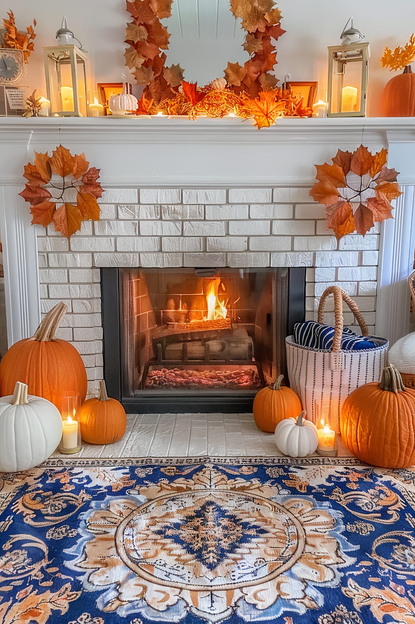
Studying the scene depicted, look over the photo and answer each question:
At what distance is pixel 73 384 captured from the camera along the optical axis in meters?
2.24

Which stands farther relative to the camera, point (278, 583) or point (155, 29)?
point (155, 29)

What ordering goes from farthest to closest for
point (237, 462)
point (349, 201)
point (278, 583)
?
point (349, 201), point (237, 462), point (278, 583)

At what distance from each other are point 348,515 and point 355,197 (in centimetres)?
142

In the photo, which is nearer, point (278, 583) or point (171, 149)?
point (278, 583)

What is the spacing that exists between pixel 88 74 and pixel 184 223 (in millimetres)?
824

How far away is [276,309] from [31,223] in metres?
1.25

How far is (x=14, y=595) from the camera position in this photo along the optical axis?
1.26 m

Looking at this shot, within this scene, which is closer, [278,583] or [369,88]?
[278,583]

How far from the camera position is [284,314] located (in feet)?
8.20

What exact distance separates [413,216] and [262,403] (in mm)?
1151

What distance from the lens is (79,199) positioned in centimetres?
232

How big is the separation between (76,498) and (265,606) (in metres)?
0.78

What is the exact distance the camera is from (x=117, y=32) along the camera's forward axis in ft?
7.68

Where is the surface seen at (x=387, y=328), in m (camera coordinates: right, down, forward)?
(0.89, 0.08, 2.46)

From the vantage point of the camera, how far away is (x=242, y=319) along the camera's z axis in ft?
8.52

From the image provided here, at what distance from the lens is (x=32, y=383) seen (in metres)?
2.16

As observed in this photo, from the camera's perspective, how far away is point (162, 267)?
8.10 ft

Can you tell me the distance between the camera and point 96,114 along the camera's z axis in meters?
2.32

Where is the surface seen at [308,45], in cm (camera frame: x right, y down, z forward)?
(48, -125, 235)

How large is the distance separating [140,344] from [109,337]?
0.18m

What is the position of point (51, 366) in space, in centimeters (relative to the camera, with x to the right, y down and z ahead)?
(-68, 24, 218)

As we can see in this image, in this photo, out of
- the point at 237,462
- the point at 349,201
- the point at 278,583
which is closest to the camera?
the point at 278,583
